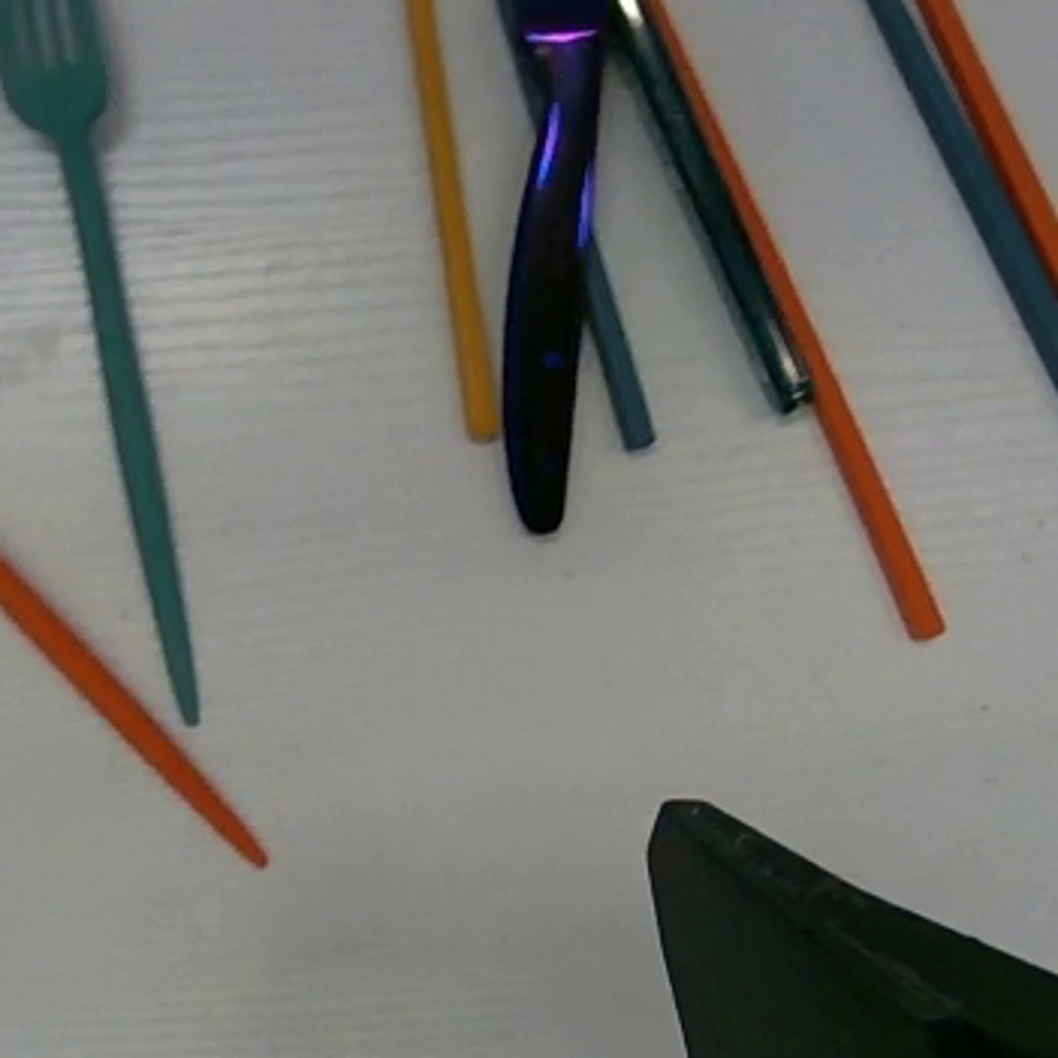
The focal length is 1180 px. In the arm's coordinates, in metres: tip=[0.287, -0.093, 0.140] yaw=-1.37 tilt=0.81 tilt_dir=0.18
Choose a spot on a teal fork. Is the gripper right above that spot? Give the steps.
Teal fork: at (46, 28)
Where the gripper would land: (323, 721)
Error right in the image ≈ -0.059 m
Error up in the image ≈ 0.149 m
Image right, in the arm's axes = (cos(yaw), sin(yaw)) = (cos(-1.37), sin(-1.37)) = (0.199, -0.980)
Image up, in the arm's axes = (-sin(yaw), cos(yaw)) = (0.980, 0.199)
Move = error right × image right + error up × image up = -0.059 × (0.199, -0.980) + 0.149 × (0.980, 0.199) = (0.134, 0.087) m
New position = tip + move = (0.287, -0.093) + (0.134, 0.087) = (0.421, -0.006) m
Length of the move = √(0.134² + 0.087²) = 0.160 m
Lined up (within 0.02 m)? 0.160 ≥ 0.02, so no
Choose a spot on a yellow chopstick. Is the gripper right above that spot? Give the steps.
Yellow chopstick: at (435, 97)
Where the gripper would land: (323, 721)
Error right in the image ≈ 0.024 m
Error up in the image ≈ 0.137 m
Image right, in the arm's axes = (cos(yaw), sin(yaw)) = (cos(-1.37), sin(-1.37)) = (0.199, -0.980)
Image up, in the arm's axes = (-sin(yaw), cos(yaw)) = (0.980, 0.199)
Move = error right × image right + error up × image up = 0.024 × (0.199, -0.980) + 0.137 × (0.980, 0.199) = (0.139, 0.004) m
New position = tip + move = (0.287, -0.093) + (0.139, 0.004) = (0.426, -0.089) m
Length of the move = √(0.139² + 0.004²) = 0.139 m
Lined up (within 0.02 m)? 0.139 ≥ 0.02, so no
